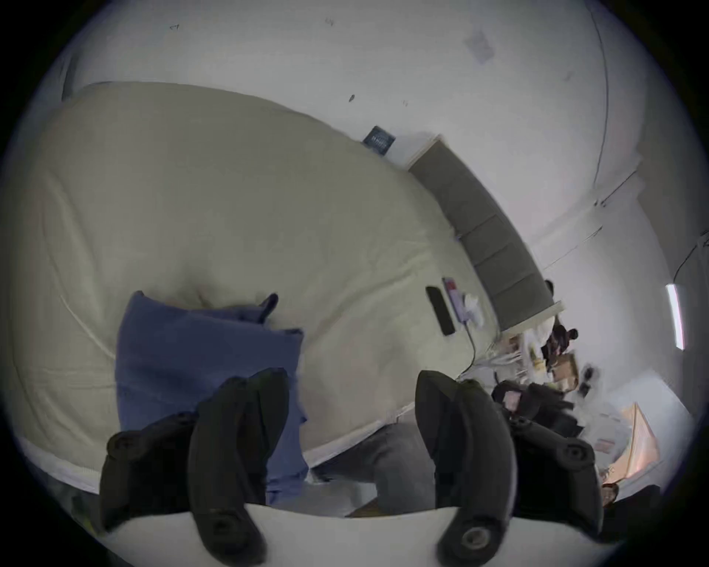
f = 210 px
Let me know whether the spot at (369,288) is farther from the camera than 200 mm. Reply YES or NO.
YES
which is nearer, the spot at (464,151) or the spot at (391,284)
spot at (391,284)
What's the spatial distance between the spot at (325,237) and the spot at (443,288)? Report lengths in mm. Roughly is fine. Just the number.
443
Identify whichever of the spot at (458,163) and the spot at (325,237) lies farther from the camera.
spot at (458,163)
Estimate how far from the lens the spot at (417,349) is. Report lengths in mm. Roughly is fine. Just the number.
425
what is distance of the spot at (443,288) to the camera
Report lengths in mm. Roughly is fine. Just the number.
651
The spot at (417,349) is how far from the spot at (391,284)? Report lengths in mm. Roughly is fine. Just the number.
154
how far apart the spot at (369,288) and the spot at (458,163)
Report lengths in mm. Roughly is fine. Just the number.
1033
